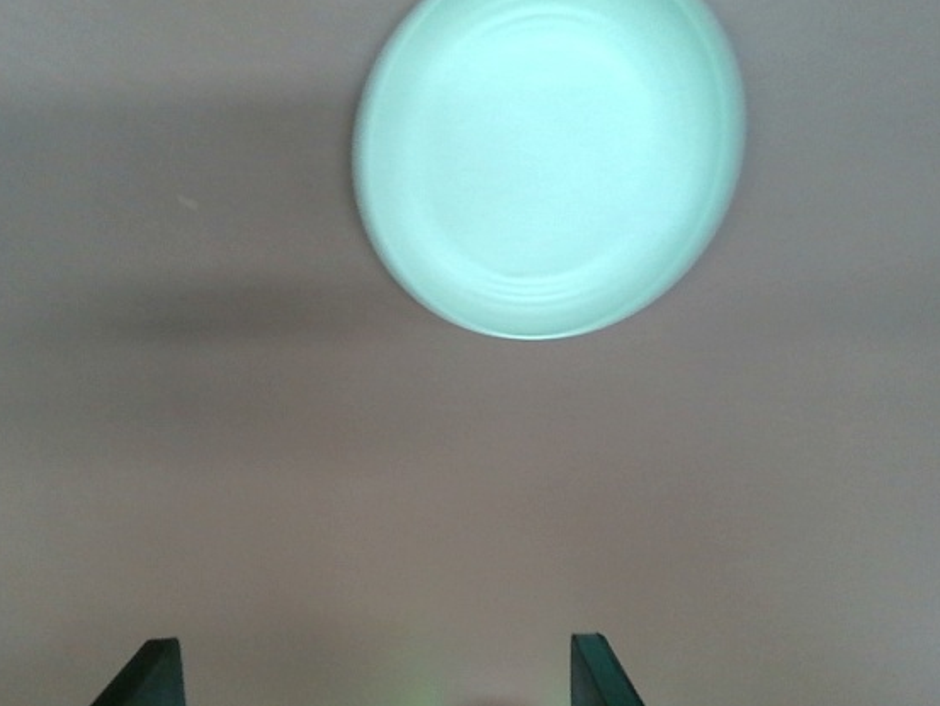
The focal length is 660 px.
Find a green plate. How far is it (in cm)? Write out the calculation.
Position in the image: (548, 159)
Edges: (352, 168), (740, 168)
Size in pixels = 740 - 352 = 388 px
Physical size: about 24.4 cm
Distance from the camera = focal length * physical size / size in pixels = 660 * 24.4 / 388 = 41.5 cm
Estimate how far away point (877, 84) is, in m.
0.388
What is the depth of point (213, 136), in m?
0.413
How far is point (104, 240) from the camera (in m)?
0.446
